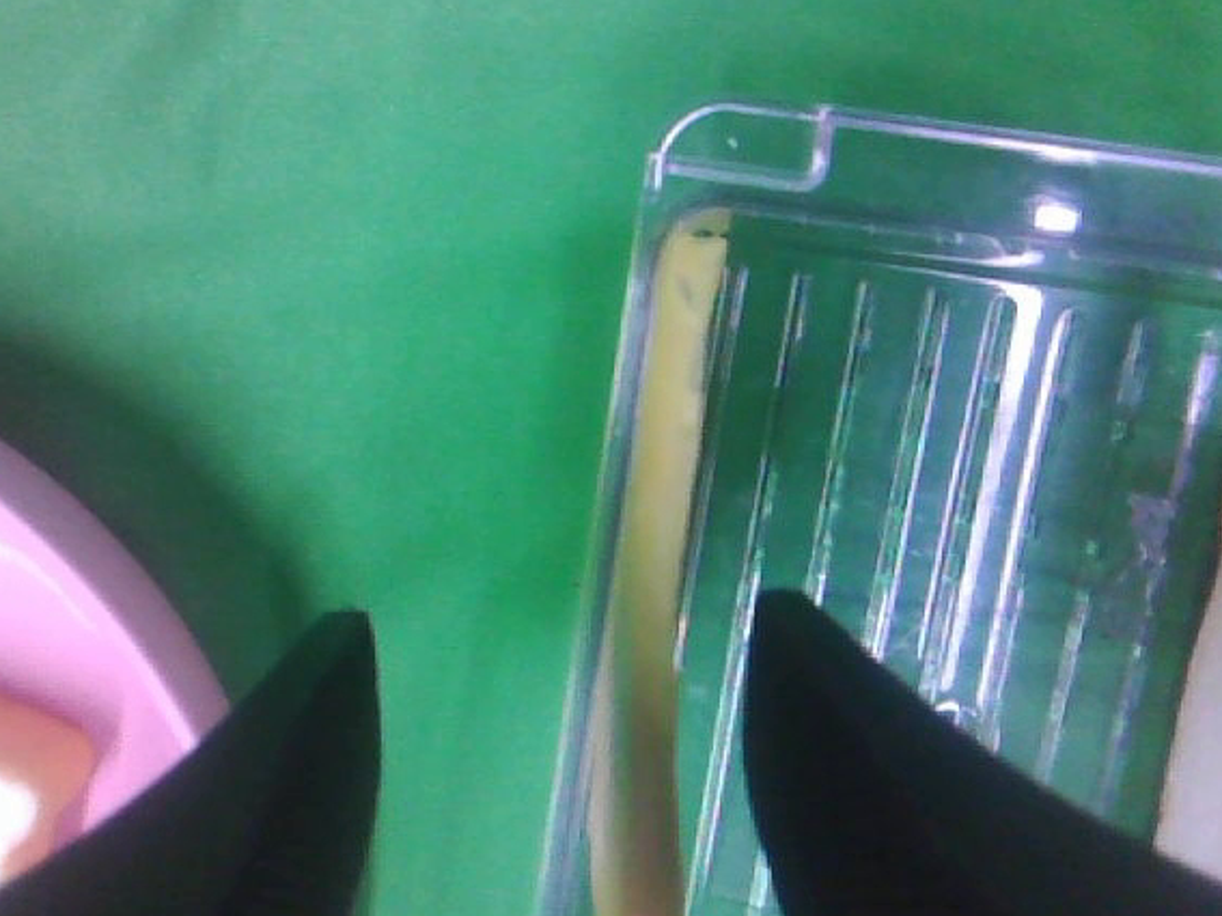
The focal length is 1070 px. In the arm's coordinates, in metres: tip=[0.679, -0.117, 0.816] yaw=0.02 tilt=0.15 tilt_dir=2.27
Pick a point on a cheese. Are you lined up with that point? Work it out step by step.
Cheese: at (647, 654)
Where the gripper would land: (574, 481)
Gap right in the image ≈ 0.010 m
Gap up in the image ≈ 0.008 m (measured parallel to the ground, though from here the point appears below the landing spot)
Image right, in the arm's axes = (cos(yaw), sin(yaw)) = (cos(0.02), sin(0.02)) = (1.000, 0.020)
Image up, in the arm's axes = (-sin(yaw), cos(yaw)) = (-0.020, 1.000)
Move = gap right × image right + gap up × image up = 0.010 × (1.000, 0.020) + 0.008 × (-0.020, 1.000) = (0.010, 0.008) m
Target = tip + move = (0.679, -0.117) + (0.010, 0.008) = (0.689, -0.109) m
Distance to move = √(0.010² + 0.008²) = 0.013 m
Lined up (within 0.02 m)? 0.013 < 0.02, so yes
